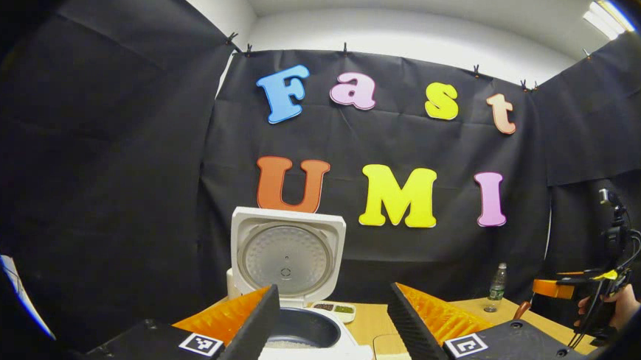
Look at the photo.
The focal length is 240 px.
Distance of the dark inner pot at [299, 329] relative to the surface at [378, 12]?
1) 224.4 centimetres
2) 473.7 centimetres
1
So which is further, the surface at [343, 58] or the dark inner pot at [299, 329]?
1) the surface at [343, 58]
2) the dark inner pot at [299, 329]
1
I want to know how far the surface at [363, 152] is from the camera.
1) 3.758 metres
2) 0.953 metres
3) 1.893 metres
2
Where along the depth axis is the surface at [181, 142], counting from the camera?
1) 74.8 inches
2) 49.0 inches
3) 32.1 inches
3
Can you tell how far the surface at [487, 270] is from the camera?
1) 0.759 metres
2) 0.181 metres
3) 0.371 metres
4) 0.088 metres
1
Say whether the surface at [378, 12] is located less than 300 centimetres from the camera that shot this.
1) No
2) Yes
2
